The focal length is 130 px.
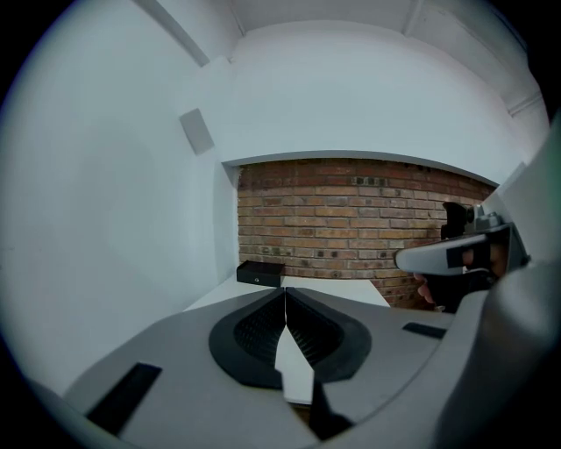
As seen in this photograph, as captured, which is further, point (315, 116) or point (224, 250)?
point (224, 250)

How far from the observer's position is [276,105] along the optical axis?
56.1 centimetres

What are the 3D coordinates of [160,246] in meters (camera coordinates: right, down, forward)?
(-0.535, 0.102, 0.464)

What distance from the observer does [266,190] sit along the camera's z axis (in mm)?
771

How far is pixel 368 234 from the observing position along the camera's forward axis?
2.144 feet

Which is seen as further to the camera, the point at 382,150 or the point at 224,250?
the point at 224,250

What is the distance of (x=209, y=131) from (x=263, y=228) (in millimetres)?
607

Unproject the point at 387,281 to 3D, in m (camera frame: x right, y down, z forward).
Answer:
(0.638, 0.343, 0.629)

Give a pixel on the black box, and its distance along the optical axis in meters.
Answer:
(259, 274), 0.641 meters

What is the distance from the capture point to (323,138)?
534mm

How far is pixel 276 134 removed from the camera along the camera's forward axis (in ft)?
1.90

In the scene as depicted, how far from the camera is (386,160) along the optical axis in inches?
23.74

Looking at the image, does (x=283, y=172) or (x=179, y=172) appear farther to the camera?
(x=283, y=172)

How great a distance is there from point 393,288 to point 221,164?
1257 millimetres

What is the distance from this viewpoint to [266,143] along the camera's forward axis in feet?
1.95

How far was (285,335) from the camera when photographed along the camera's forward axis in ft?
1.11

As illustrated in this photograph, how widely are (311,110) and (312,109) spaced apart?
0.040ft

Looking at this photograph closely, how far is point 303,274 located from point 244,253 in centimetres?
39.6
